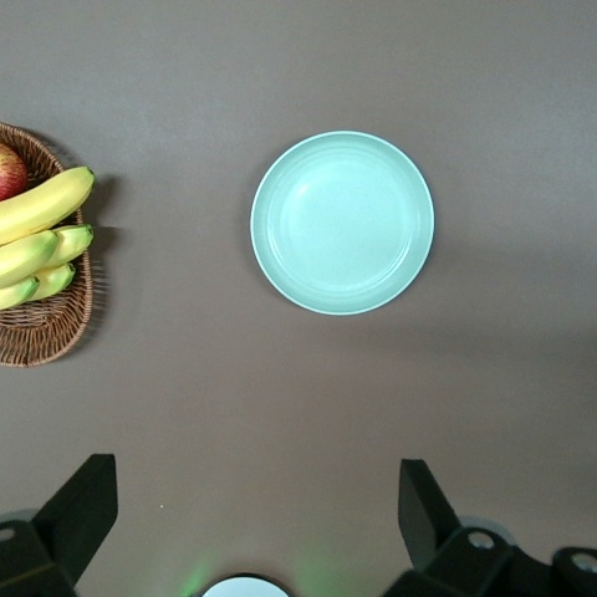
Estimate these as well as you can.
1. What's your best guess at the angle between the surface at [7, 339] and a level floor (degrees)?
33°
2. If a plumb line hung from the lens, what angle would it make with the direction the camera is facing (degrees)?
14°
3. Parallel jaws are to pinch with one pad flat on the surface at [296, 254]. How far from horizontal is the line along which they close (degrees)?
82°
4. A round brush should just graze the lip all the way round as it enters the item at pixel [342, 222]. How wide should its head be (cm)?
19 centimetres
